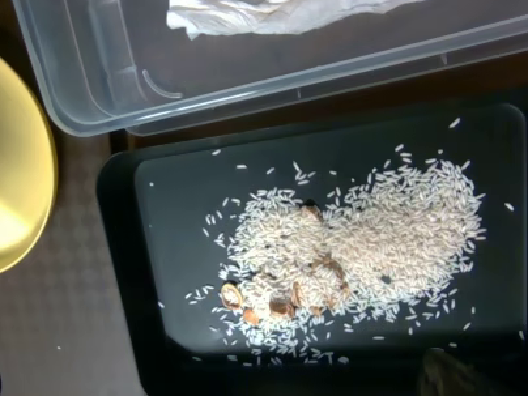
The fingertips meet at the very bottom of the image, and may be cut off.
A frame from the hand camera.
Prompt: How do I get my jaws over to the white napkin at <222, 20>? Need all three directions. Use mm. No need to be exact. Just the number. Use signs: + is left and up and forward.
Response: -10, 80, 202

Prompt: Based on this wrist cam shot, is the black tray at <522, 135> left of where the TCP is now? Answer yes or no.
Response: No.

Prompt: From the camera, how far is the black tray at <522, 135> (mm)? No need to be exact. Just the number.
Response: 247

